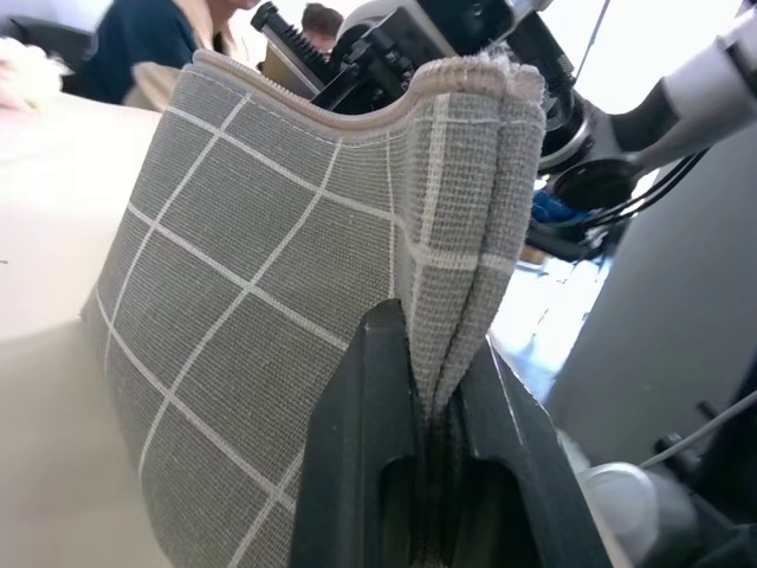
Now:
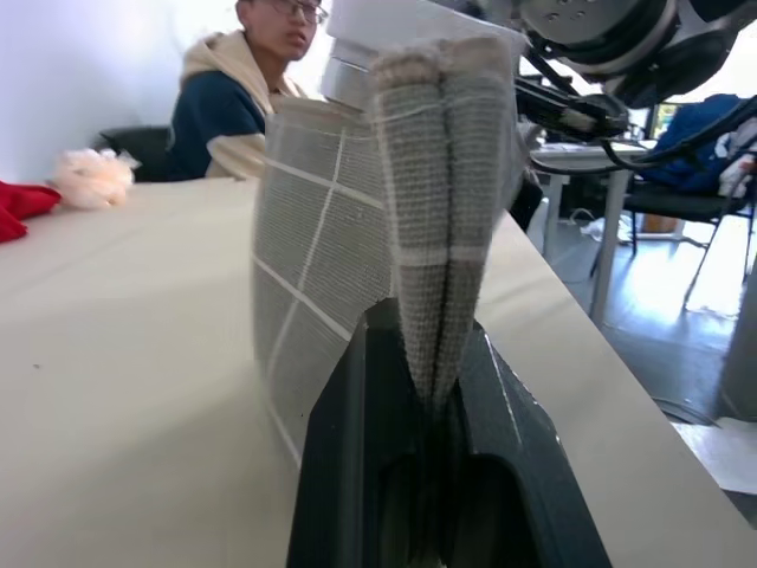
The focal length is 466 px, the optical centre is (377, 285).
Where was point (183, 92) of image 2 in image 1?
[117, 4]
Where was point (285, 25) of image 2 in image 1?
out of view
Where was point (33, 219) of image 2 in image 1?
out of view
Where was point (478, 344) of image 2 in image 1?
on the gripper
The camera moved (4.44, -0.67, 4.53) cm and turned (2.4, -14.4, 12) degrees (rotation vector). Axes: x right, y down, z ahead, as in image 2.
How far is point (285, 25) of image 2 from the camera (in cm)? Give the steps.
Same point in image 1: out of view, so can't triangulate
Depth ≈ 93.1 cm
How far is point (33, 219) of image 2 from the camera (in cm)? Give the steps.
Same point in image 1: out of view, so can't triangulate
Depth ≈ 53.1 cm
